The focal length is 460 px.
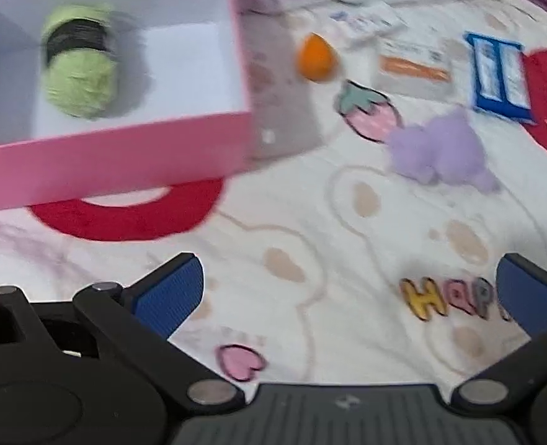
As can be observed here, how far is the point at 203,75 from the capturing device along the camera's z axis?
478 mm

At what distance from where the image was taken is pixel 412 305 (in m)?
0.405

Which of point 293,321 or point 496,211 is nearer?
point 293,321

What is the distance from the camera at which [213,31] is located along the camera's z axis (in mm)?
498

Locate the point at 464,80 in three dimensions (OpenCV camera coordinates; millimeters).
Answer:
(229, -169, 510)

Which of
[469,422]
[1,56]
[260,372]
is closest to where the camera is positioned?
[469,422]

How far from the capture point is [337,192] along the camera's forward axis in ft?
1.463

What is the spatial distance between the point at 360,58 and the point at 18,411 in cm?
51.8

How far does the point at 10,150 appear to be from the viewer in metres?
0.318

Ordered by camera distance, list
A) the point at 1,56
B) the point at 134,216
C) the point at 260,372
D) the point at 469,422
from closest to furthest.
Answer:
the point at 469,422, the point at 260,372, the point at 134,216, the point at 1,56

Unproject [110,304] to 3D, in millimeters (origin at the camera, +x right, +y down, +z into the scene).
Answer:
(-35, 18, 94)

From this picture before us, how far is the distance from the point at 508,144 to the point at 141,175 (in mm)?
396

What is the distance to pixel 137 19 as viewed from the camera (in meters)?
0.472

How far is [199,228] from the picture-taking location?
0.420 m

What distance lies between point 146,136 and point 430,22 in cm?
40.6

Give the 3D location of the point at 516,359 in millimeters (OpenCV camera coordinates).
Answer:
(39, 24, 67)

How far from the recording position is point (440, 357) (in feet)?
1.276

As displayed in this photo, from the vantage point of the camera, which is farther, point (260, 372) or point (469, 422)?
point (260, 372)

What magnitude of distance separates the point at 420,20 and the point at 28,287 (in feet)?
1.772

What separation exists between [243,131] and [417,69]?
0.230m

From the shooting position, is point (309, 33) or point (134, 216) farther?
point (309, 33)

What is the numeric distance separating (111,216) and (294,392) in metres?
0.383

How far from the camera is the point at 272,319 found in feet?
1.287
